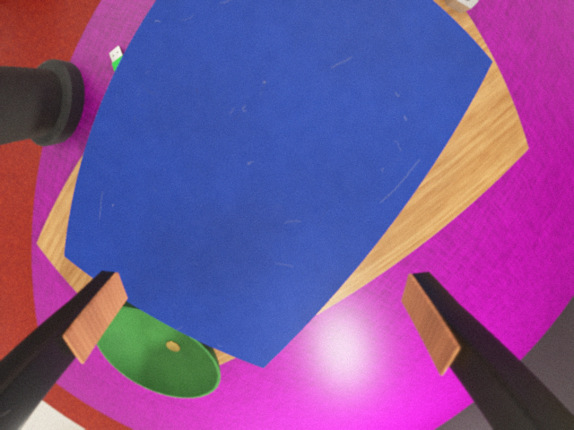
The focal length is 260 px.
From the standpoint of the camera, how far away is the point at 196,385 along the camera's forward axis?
0.264 metres

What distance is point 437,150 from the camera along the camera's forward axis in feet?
0.388

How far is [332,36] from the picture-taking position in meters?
0.100

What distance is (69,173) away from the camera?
0.207 metres

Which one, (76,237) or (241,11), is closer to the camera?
(241,11)

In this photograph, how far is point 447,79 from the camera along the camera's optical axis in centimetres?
10.5

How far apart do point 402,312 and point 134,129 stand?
0.307 m

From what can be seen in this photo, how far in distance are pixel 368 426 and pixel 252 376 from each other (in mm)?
301

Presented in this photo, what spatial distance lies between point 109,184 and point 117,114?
0.039m

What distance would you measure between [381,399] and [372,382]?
7.1 cm

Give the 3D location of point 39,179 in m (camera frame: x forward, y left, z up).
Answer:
(0.207, 0.292, 0.042)

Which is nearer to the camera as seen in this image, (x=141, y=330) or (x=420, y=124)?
(x=420, y=124)

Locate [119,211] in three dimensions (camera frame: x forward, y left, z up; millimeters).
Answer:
(127, 95, 2)

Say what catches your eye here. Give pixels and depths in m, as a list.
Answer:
- coin [173,346]: 0.274 m
- bowl [153,358]: 0.278 m
- box [264,156]: 0.119 m

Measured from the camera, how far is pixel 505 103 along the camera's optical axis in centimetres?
18.5

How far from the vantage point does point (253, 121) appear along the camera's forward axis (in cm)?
11.4

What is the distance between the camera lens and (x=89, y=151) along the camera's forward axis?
115 millimetres

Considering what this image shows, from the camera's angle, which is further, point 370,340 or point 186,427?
point 186,427
